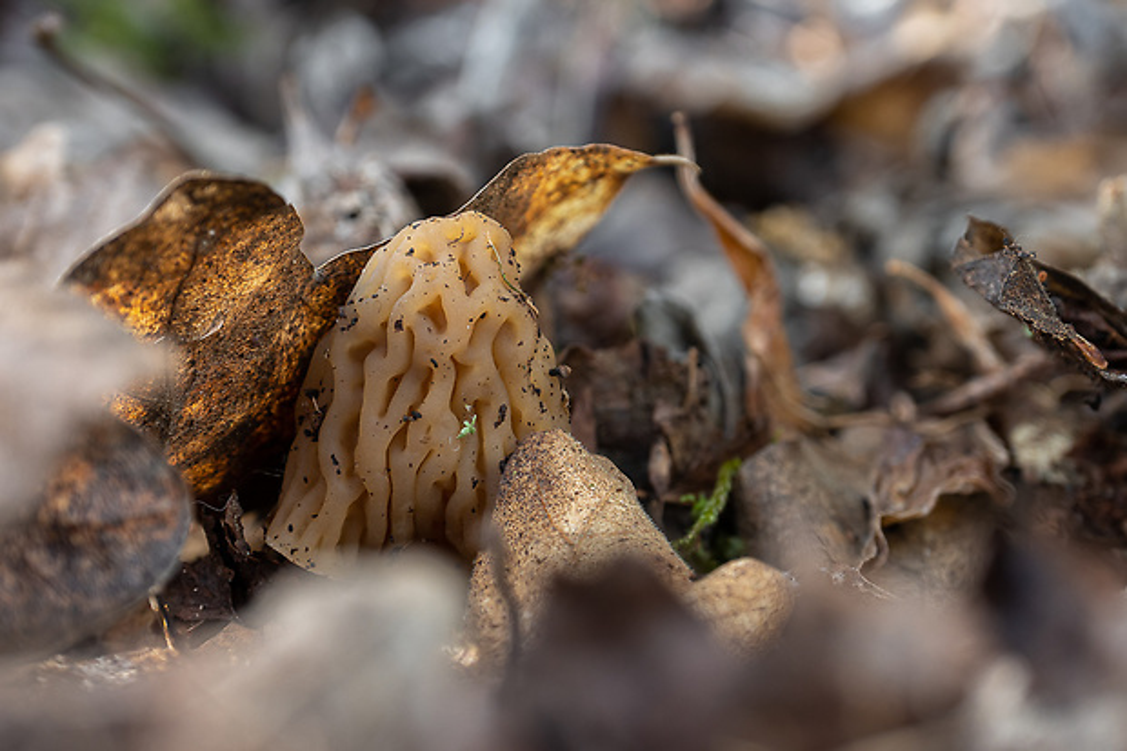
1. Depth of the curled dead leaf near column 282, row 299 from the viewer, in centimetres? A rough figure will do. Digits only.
13
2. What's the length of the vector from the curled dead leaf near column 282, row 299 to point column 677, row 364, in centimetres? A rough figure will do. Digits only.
5
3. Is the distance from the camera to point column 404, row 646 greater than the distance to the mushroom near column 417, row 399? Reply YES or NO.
NO
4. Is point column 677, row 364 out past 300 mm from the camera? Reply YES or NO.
NO
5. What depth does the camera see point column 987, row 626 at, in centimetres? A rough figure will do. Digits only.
10
